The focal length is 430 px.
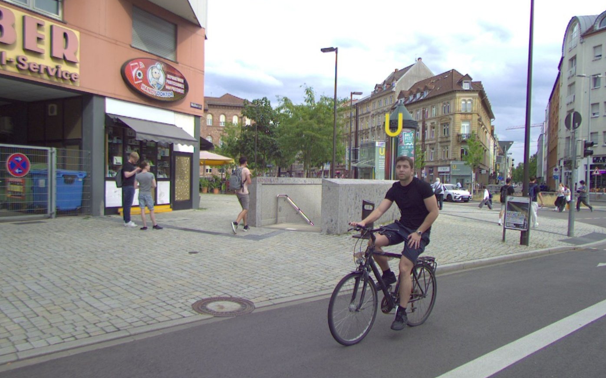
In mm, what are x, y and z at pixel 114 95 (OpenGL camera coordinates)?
(-5899, 2820, -13151)

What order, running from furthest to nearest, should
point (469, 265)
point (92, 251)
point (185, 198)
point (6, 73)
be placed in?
point (185, 198)
point (6, 73)
point (469, 265)
point (92, 251)

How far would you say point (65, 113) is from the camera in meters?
13.1

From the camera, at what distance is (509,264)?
29.6ft

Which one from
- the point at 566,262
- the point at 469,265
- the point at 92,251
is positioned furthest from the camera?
the point at 566,262

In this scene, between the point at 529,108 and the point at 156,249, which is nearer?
the point at 156,249

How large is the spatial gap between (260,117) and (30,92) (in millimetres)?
24409

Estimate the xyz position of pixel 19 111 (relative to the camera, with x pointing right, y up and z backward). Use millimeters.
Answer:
(-9692, 2544, -14214)

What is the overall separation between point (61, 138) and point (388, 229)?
1240cm

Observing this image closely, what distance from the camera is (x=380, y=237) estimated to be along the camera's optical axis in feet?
15.3

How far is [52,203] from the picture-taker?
1153 centimetres

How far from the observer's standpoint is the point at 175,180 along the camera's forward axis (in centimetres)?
1566

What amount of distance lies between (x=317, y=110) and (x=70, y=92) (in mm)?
19001

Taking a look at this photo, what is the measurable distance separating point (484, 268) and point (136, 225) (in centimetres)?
805

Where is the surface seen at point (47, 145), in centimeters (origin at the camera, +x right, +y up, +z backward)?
(-696, 113, -1135)

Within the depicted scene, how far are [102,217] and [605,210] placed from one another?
2654 centimetres

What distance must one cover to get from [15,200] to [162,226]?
554cm

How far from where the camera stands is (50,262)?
6.67 metres

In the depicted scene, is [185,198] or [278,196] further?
[185,198]

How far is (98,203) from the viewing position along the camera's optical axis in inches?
501

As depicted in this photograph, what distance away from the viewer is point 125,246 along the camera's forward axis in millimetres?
8232

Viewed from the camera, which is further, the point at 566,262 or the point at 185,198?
the point at 185,198

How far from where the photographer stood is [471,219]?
56.5 ft
